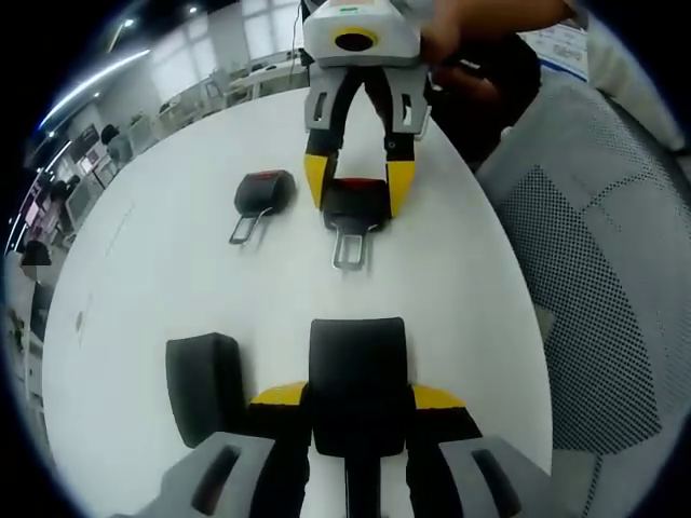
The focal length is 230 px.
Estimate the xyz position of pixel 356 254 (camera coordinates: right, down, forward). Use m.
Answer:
(0.001, -0.016, 0.171)

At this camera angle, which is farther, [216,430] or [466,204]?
[466,204]

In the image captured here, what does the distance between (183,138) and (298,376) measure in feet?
2.062

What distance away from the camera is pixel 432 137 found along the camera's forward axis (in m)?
0.266

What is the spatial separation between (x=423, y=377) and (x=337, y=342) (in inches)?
2.44

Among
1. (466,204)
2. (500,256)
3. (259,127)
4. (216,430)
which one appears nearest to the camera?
(216,430)

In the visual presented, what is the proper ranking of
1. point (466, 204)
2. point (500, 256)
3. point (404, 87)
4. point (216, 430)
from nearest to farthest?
point (216, 430) → point (404, 87) → point (500, 256) → point (466, 204)

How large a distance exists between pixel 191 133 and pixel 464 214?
0.635 metres

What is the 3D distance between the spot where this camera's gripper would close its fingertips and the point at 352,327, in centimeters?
3.4

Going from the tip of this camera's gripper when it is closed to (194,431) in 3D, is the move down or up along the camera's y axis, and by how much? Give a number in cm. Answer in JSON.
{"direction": "down", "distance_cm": 3.1}

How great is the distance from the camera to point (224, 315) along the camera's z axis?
0.491ft

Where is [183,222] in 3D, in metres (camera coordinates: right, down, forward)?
(-0.200, -0.061, 0.206)

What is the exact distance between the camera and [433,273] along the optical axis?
16.1cm

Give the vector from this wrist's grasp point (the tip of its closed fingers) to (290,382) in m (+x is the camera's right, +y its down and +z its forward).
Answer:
(-0.043, 0.008, 0.011)

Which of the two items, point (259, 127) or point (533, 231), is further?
point (259, 127)

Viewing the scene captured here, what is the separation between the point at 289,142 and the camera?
27.0 cm

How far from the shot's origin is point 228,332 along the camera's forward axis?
0.143 metres

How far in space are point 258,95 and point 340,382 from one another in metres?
2.101

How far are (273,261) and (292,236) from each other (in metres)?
0.027

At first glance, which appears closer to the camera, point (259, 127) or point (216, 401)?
point (216, 401)

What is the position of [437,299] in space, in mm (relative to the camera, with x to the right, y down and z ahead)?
(57, 17, 151)

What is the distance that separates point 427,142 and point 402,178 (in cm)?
15.4

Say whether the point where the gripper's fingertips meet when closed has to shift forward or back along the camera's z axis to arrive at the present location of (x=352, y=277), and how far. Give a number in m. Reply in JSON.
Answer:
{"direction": "forward", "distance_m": 0.046}

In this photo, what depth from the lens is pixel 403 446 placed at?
0.270 feet

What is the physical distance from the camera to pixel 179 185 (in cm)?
25.2

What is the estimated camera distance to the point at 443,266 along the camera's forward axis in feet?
0.537

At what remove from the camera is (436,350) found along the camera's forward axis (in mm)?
134
